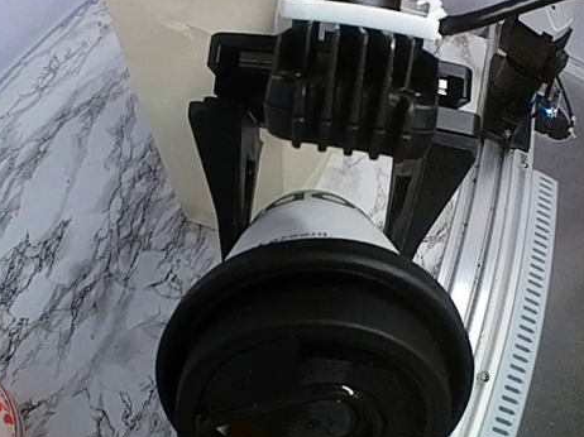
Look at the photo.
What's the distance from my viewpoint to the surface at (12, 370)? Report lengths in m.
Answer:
0.340 m.
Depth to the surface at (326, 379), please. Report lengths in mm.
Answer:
89 mm.
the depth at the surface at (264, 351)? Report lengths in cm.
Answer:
9.0 cm.
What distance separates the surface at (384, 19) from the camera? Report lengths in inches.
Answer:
3.4 in.
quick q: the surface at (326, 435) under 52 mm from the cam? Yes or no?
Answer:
No.
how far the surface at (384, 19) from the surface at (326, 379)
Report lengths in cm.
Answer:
8.0 cm.
